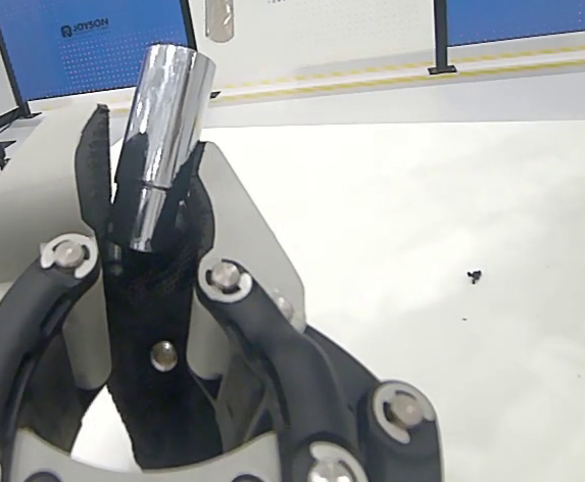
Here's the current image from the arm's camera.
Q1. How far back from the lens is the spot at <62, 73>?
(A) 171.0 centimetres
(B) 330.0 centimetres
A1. (B)

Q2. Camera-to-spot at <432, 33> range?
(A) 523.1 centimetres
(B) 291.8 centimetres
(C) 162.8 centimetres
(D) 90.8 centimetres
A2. (B)

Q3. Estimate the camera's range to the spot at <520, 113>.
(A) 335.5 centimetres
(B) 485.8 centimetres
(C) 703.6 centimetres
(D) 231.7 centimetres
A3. (D)

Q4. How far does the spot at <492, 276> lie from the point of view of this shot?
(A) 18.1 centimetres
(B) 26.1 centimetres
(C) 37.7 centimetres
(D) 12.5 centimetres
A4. (C)

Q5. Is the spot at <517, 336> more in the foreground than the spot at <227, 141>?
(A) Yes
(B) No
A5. (A)

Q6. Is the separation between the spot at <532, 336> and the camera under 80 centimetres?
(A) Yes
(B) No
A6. (A)

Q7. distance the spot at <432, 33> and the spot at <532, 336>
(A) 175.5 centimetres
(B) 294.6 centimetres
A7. (B)

